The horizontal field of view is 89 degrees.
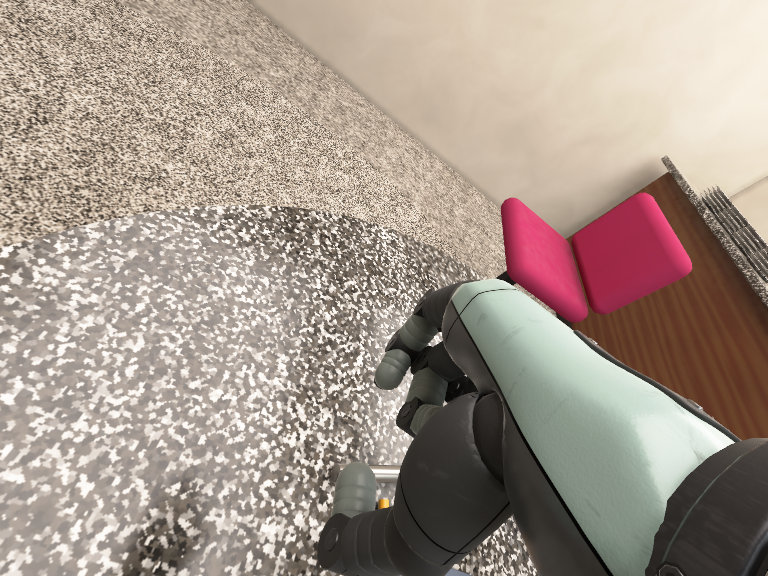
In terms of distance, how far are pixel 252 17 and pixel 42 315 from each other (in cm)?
256.0

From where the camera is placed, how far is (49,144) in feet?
3.759

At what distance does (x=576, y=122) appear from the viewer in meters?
2.506

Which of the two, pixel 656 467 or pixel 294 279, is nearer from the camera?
pixel 656 467

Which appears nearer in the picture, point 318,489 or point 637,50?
point 318,489

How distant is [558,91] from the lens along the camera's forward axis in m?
2.395

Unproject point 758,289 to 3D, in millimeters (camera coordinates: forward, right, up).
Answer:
(1679, 1611, -6)

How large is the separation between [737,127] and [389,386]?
10.672 ft

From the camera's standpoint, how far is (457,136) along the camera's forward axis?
2.684 m

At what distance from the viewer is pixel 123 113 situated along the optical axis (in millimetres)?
1360

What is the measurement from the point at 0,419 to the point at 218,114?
168.5 cm

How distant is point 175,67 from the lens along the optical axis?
64.57 inches

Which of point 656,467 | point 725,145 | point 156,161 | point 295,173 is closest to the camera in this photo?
point 656,467

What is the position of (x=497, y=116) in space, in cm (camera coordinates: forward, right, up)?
(255.2, 74.2, 112.1)

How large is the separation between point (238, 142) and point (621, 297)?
166.3 cm

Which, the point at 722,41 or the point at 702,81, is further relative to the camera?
the point at 702,81

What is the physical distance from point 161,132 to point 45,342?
1403mm

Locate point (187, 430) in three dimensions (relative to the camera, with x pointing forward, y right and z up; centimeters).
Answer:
(30.9, -15.5, -11.3)

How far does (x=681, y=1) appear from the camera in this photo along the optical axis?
2.016 meters

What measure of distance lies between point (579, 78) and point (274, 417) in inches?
106.88

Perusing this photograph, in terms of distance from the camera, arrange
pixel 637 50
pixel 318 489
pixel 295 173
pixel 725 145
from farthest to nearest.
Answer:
pixel 725 145 > pixel 637 50 > pixel 295 173 > pixel 318 489

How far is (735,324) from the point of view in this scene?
1.755 meters

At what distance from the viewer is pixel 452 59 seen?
7.738 feet
